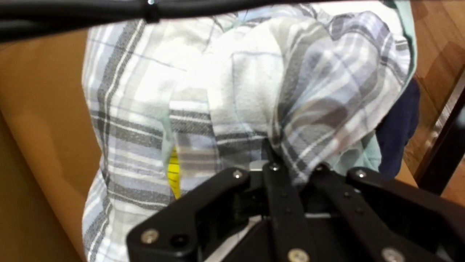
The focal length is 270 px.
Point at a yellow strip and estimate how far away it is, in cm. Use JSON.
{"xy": [173, 166], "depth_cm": 17.1}
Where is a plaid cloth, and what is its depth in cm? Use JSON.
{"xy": [204, 84], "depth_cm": 14.8}
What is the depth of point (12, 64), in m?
0.407
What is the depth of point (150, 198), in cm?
18.5
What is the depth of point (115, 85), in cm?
19.9
